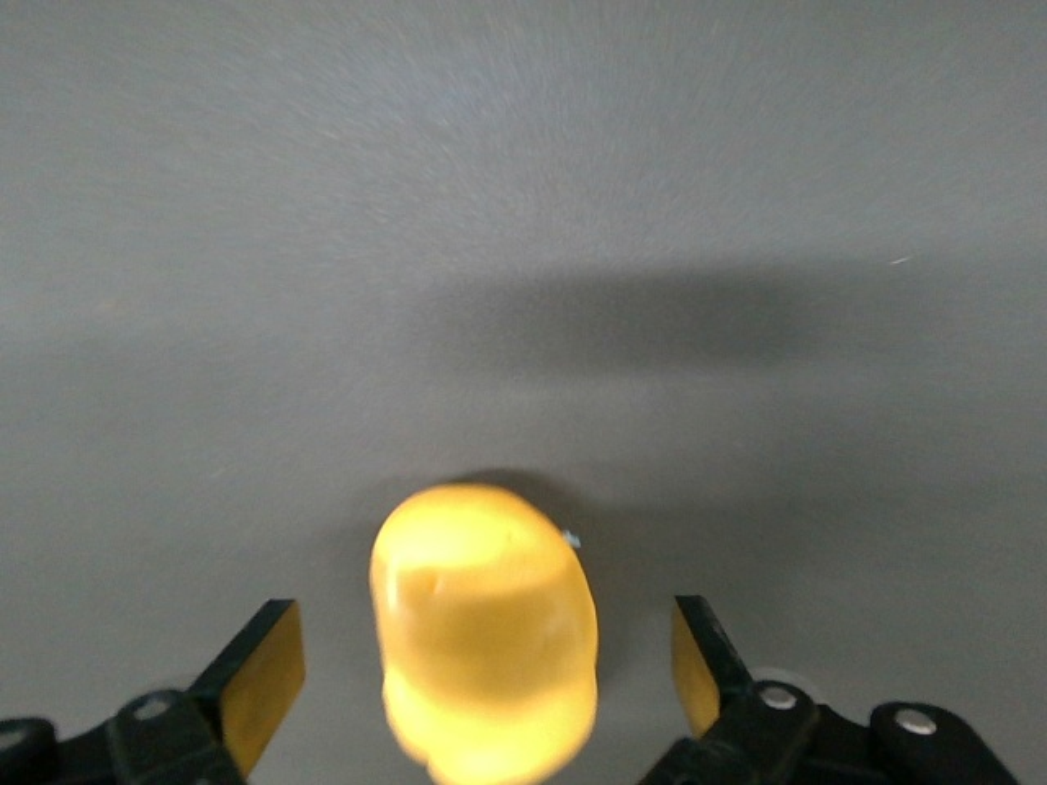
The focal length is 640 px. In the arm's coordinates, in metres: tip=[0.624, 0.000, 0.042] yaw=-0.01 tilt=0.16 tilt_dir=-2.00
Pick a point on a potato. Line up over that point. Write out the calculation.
Potato: pixel (483, 630)
Where the gripper would land: (491, 627)
Offset right in the image ~ -0.002 m
Offset up in the image ~ -0.001 m
Image right, in the arm's axes = (cos(yaw), sin(yaw)) = (cos(-0.01), sin(-0.01)) = (1.000, -0.010)
Image up, in the arm's axes = (-sin(yaw), cos(yaw)) = (0.010, 1.000)
Move = offset right * image right + offset up * image up = -0.002 * (1.000, -0.010) + (-0.001) * (0.010, 1.000) = (-0.002, -0.001) m
New position = tip + move = (0.624, 0.000) + (-0.002, -0.001) = (0.622, -0.001) m
Length of the move = sqrt((-0.002)**2 + (-0.001)**2) = 0.002 m
Lined up before the move (within 0.02 m)? 0.002 < 0.02, so yes
